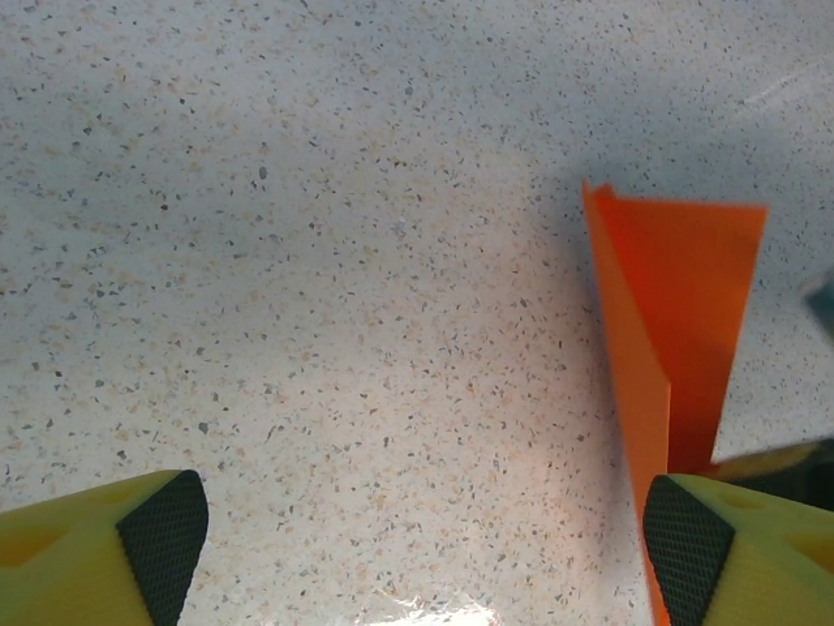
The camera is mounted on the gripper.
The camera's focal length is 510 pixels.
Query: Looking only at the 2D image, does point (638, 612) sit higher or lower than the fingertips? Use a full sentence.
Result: Point (638, 612) is lower in the 2D image.
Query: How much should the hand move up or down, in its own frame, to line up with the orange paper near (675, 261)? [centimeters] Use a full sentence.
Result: The up/down move of the end effector in its own frame that lines it up with the orange paper near (675, 261) is 2.1 cm down.
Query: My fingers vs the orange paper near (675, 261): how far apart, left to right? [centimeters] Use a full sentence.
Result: For the fingers to line up with the orange paper, the hand should shift 12.8 cm right.
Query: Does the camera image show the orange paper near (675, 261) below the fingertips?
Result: No.
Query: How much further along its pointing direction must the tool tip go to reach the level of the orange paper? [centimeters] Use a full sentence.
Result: Counting only the direction the gripper points, the orange paper is ahead of the jaw tips by 17.6 cm.
